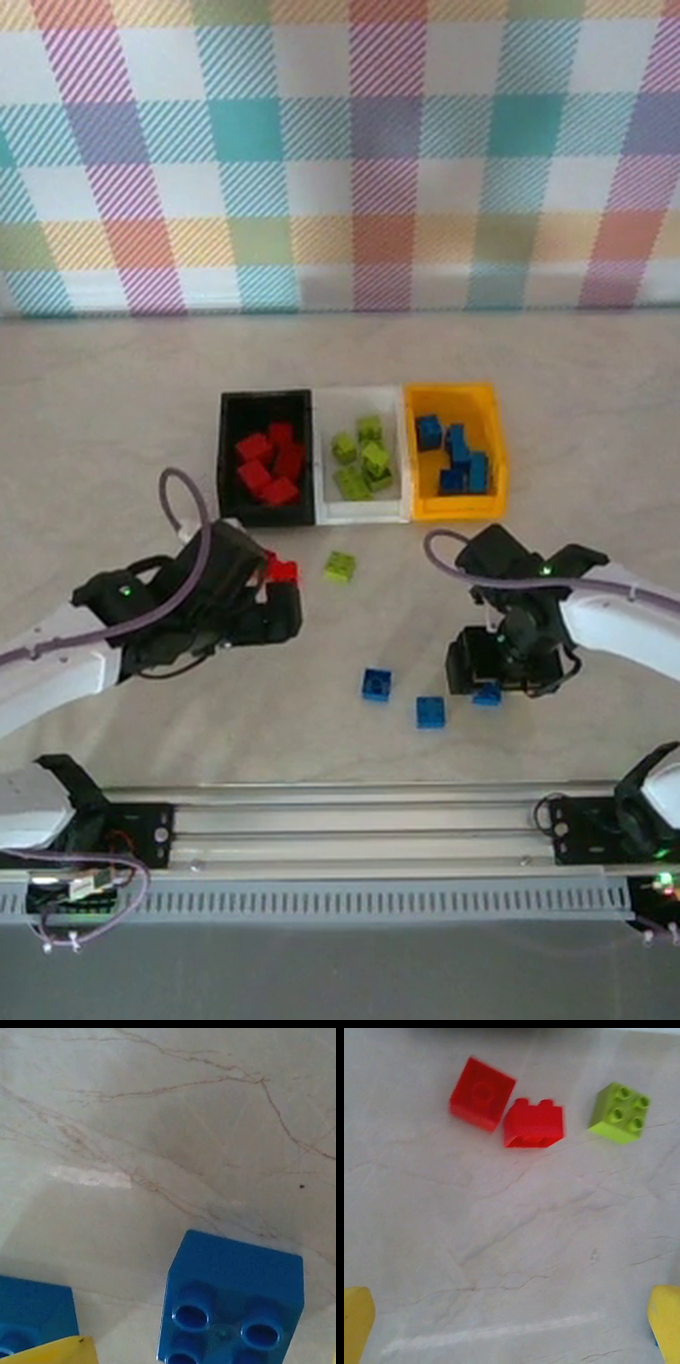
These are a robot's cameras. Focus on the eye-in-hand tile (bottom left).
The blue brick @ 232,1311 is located 13 millimeters from the end effector's fingertips.
